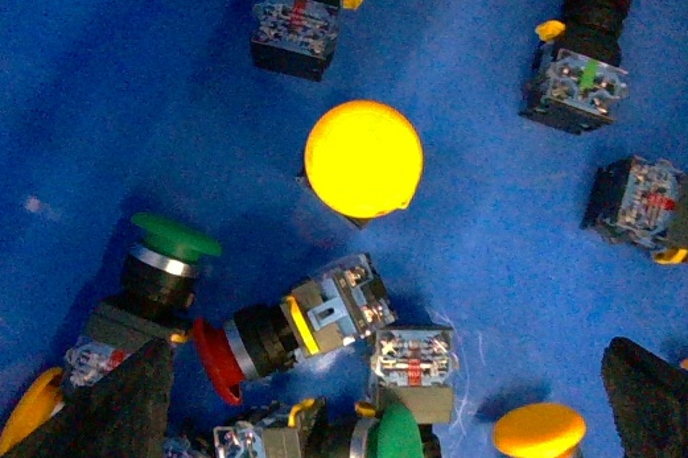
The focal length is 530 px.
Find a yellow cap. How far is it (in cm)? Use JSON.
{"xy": [365, 159], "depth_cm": 15.6}
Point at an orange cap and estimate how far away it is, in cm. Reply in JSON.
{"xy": [539, 433], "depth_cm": 20.5}
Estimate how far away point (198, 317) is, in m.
0.203
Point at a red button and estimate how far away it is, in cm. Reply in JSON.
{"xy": [217, 360], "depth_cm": 19.0}
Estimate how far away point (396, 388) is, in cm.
20.2
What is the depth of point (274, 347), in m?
0.196
